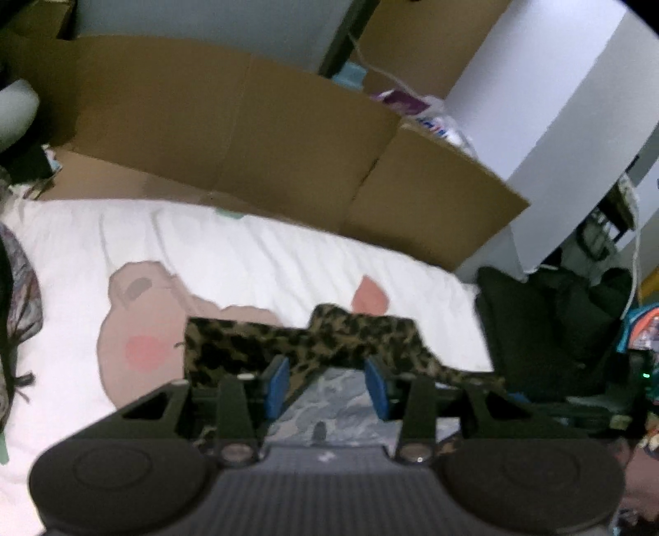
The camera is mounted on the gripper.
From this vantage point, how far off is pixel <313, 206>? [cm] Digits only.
43.5
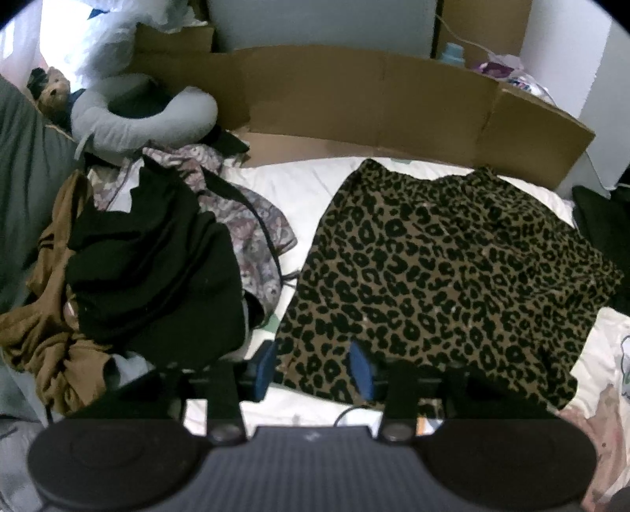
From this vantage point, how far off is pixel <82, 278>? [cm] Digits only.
24.6
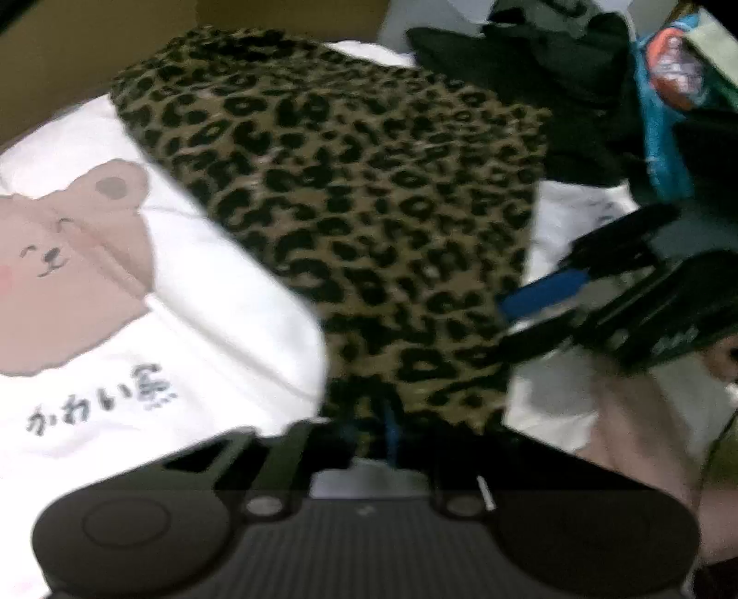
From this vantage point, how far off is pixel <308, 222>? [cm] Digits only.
18.3
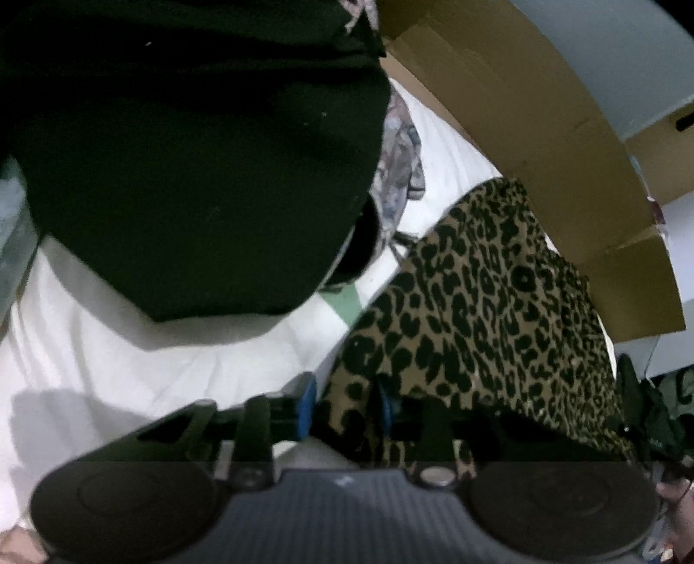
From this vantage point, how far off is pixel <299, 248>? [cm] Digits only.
12.3
